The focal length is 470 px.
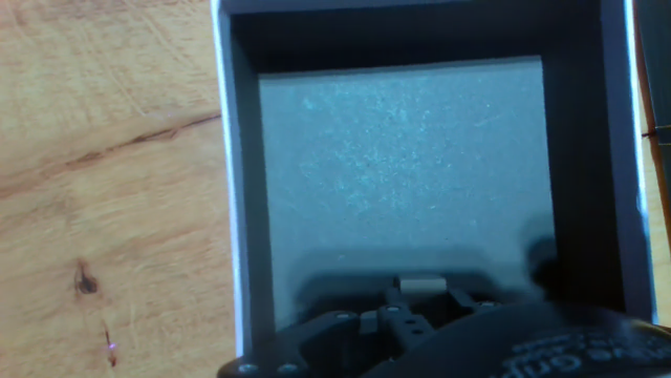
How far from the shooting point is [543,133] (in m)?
0.238

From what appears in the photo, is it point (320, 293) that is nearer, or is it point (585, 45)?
point (585, 45)

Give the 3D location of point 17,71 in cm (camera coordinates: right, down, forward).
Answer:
(-16.6, -6.1, 24.2)

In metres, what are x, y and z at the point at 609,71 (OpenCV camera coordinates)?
(0.099, -0.044, 0.176)

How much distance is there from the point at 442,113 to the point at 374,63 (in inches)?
1.67

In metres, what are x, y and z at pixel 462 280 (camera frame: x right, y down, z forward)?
(0.059, 0.044, 0.234)

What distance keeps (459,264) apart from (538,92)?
9.4 cm

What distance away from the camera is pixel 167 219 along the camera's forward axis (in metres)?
0.241

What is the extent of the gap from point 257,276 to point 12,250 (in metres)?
0.144

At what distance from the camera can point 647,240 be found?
169 millimetres

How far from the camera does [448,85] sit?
0.781ft

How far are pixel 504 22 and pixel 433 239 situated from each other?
0.105 m

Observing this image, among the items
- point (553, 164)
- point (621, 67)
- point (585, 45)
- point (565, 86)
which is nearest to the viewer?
point (621, 67)

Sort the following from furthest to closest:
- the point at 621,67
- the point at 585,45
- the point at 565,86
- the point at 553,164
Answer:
the point at 553,164 → the point at 565,86 → the point at 585,45 → the point at 621,67

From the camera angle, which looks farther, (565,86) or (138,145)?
(138,145)

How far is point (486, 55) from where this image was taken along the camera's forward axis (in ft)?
0.780

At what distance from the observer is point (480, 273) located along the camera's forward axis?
234 millimetres

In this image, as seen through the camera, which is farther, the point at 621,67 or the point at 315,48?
the point at 315,48

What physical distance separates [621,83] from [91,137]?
0.783 ft

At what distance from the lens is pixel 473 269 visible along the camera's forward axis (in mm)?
234

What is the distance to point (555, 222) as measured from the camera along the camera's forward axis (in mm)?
235

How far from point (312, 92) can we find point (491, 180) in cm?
9.9

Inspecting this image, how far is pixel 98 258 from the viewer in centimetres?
24.0
